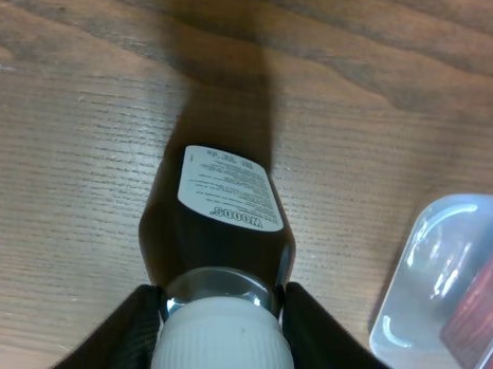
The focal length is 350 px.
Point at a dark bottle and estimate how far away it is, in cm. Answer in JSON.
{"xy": [216, 236], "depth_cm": 9.5}
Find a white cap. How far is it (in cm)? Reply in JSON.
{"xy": [221, 333], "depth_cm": 7.1}
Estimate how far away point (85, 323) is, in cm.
20.4
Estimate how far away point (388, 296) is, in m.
0.195
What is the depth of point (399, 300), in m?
0.196
